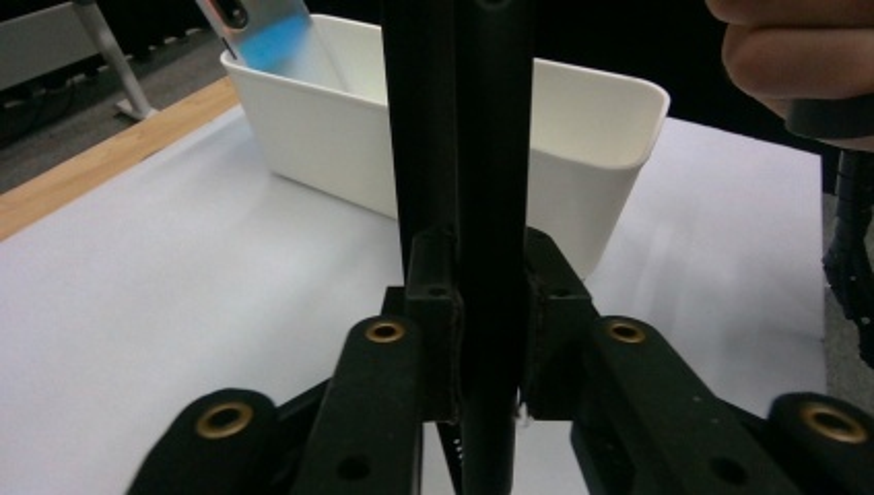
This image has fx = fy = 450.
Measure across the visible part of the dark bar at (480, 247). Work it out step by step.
Physical size ≈ 1.1 cm
Edges: (458, 247), (522, 247)
Size in pixels = 522 - 458 = 64 px
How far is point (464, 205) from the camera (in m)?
0.074
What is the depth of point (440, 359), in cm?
7.9
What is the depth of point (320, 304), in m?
0.274
